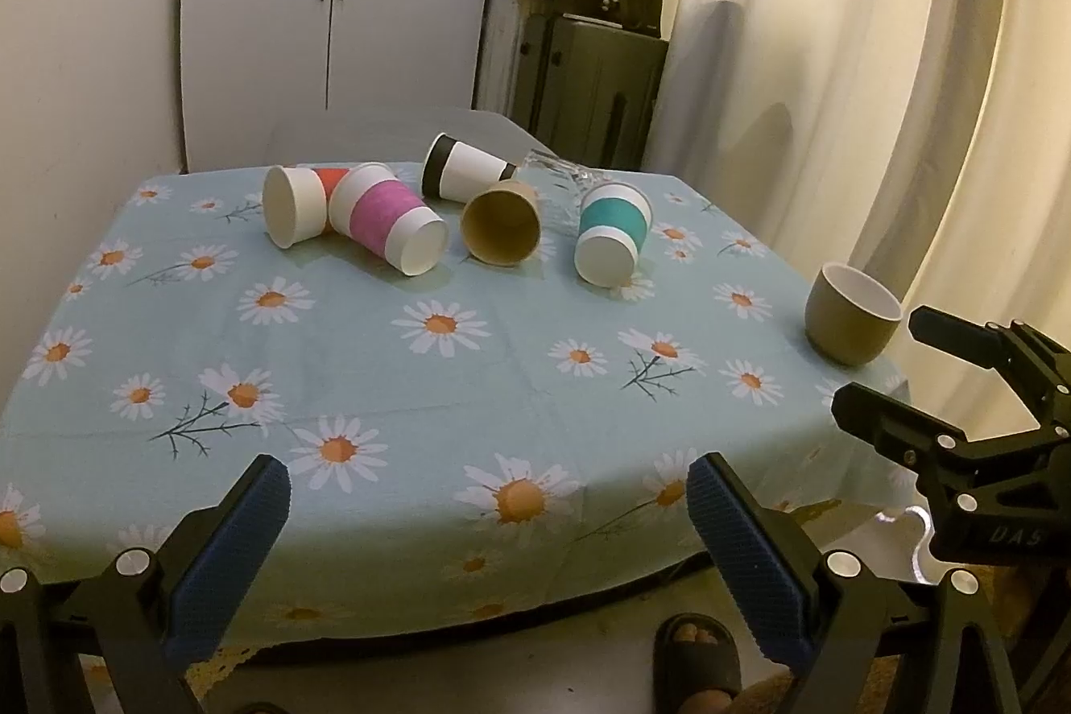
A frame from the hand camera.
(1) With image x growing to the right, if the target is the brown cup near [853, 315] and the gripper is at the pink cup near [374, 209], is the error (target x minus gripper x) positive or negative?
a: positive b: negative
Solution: a: positive
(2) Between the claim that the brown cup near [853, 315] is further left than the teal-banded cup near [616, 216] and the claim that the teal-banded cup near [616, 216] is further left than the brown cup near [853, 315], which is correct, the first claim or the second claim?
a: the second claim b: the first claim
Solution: a: the second claim
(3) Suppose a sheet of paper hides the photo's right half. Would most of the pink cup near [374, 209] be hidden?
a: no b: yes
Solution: a: no
